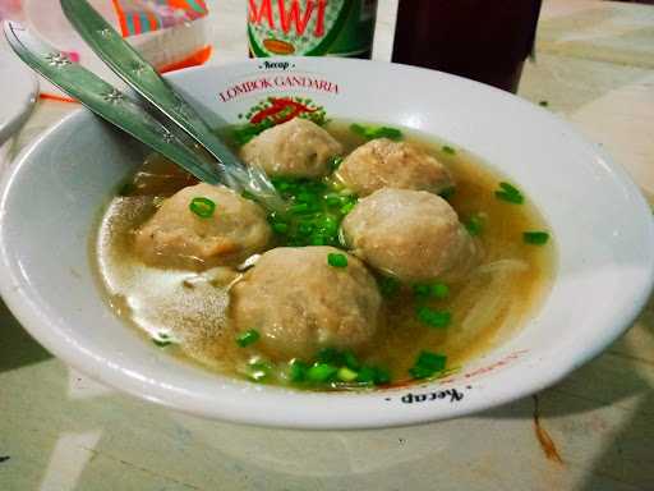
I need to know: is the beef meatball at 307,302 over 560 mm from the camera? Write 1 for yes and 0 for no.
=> 0
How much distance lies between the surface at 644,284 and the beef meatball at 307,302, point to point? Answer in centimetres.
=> 9.2 cm
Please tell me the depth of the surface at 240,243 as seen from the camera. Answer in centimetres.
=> 29.4 cm
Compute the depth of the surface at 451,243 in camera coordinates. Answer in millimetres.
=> 286 mm
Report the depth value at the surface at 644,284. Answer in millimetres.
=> 242 mm
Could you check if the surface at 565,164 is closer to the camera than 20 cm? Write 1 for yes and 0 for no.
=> 0
